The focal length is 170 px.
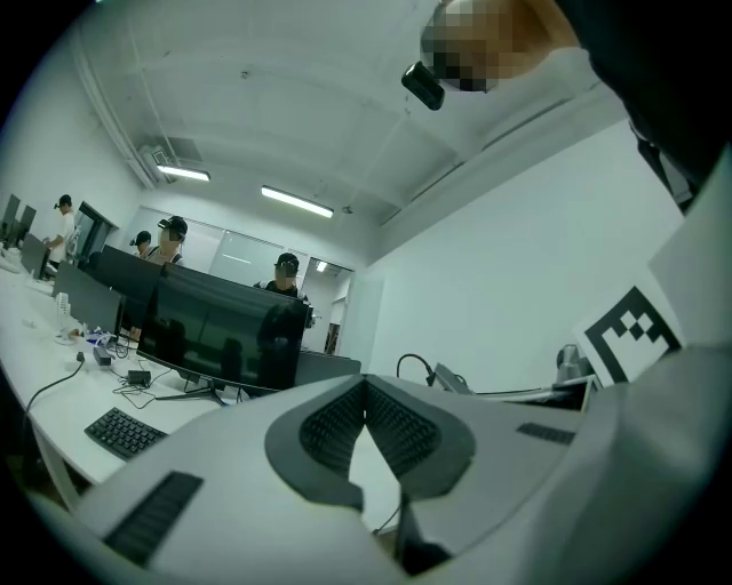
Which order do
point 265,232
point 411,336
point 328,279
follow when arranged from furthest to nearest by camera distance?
1. point 328,279
2. point 265,232
3. point 411,336

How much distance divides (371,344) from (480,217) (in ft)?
7.414

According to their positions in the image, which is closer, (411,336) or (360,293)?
(411,336)

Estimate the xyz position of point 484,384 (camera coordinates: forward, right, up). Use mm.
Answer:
(1103, 914, -720)

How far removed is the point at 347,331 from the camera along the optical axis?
129.39 inches

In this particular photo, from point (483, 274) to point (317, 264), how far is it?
2.736 m

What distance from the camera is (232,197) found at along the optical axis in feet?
7.691

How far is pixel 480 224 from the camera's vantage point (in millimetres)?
1517

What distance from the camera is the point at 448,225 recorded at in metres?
1.896

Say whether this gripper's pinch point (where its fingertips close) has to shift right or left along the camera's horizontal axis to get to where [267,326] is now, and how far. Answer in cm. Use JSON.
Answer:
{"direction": "left", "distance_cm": 26.5}

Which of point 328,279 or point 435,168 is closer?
point 435,168

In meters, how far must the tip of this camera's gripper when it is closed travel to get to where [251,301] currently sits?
0.419

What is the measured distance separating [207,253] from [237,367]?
302.2 cm

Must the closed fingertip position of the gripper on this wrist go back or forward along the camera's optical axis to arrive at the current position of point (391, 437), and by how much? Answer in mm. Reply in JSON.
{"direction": "back", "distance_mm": 34}

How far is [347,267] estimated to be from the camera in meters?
3.205

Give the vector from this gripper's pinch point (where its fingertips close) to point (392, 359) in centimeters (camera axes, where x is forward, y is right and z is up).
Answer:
(202.9, 32.5, -81.5)

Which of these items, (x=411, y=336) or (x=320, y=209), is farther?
(x=320, y=209)

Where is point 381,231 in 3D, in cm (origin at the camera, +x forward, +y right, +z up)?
(356.3, 30.5, 131.1)

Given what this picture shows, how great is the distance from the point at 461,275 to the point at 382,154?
201.5 centimetres

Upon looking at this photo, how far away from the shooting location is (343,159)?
2.233 meters

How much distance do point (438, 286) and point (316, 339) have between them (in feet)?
7.916

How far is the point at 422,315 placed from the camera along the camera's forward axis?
1928 millimetres

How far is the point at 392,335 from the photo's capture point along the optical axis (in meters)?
2.287

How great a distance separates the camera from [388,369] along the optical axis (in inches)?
84.58

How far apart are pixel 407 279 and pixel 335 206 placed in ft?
6.911

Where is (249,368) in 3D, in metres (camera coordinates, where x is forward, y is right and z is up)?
(0.363, -0.293, -0.190)

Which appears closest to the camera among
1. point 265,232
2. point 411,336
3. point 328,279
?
point 411,336
